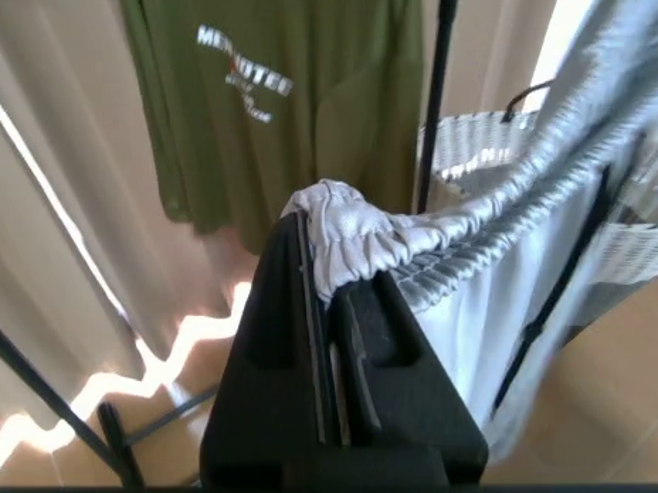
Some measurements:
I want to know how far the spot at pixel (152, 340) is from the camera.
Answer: It's roughly 39.7 inches from the lens.
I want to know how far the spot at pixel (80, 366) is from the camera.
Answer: It's roughly 38.2 inches from the lens.
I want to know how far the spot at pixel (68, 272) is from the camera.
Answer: It's roughly 30.3 inches from the lens.
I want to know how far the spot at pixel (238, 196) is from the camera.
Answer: It's roughly 25.9 inches from the lens.
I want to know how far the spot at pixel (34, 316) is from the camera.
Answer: It's roughly 32.3 inches from the lens.
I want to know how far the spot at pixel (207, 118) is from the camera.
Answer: It's roughly 23.2 inches from the lens.
